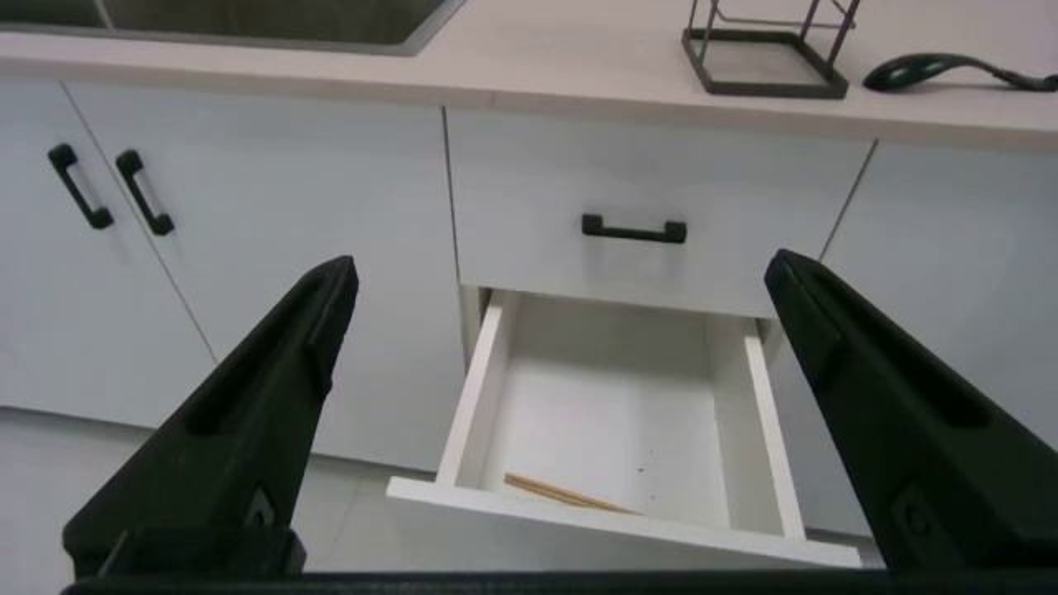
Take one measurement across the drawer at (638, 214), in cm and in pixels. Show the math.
Actual span ≈ 37.3 cm
Endpoints: (453, 200), (830, 230)
Span in the image = √((830 − 453)² + (230 − 200)²) = 378 px
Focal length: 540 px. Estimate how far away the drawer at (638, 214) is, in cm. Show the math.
Distance = focal length × actual span ÷ span in the image = 540 × 37.3 ÷ 378 = 53.3 cm
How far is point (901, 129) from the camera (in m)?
0.436
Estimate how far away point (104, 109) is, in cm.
55.1
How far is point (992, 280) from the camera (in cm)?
52.9
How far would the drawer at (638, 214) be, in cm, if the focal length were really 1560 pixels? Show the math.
Distance = focal length × actual span ÷ span in the image = 1560 × 37.3 ÷ 378 = 153.9 cm
